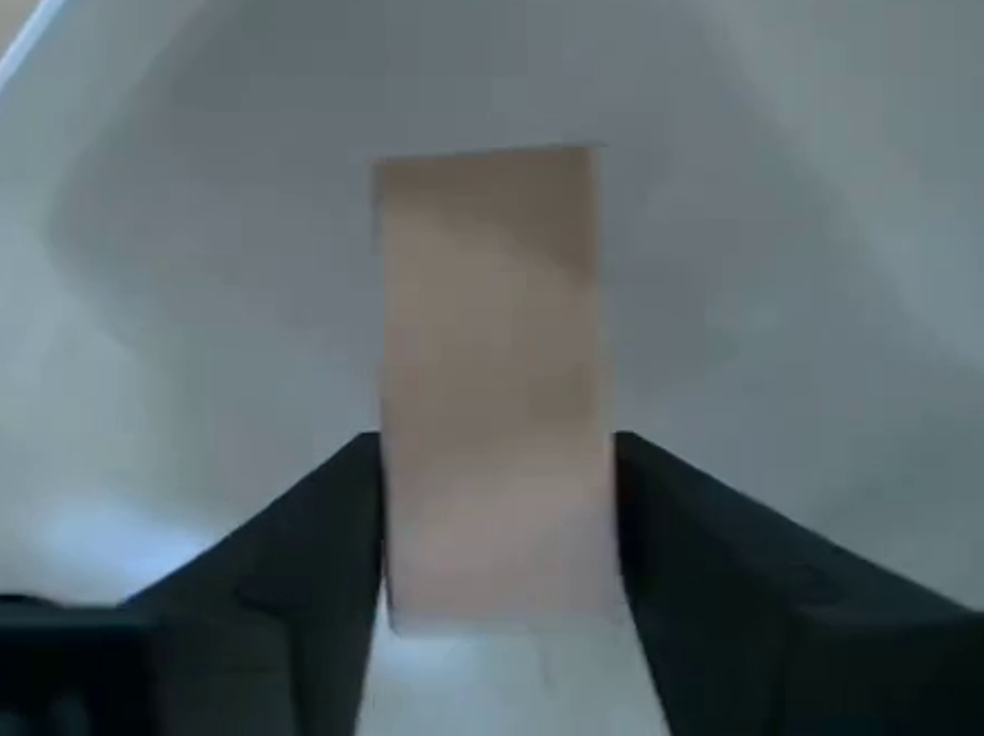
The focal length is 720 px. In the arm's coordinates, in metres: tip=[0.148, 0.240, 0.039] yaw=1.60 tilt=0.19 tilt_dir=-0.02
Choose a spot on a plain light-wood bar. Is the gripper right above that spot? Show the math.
Plain light-wood bar: at (485, 315)
Going straight down, the gripper lands at: (502, 459)
Error right in the image ~ -0.004 m
Error up in the image ~ 0.028 m
Image right, in the arm's axes = (cos(yaw), sin(yaw)) = (cos(1.60), sin(1.60)) = (-0.029, 1.000)
Image up, in the arm's axes = (-sin(yaw), cos(yaw)) = (-1.000, -0.029)
Move = error right * image right + error up * image up = -0.004 * (-0.029, 1.000) + 0.028 * (-1.000, -0.029) = (-0.028, -0.005) m
Target = tip + move = (0.148, 0.240) + (-0.028, -0.005) = (0.120, 0.235) m
Distance to move = sqrt((-0.028)**2 + (-0.005)**2) = 0.028 m
Lined up (within 0.02 m)? 0.028 >= 0.02, so no
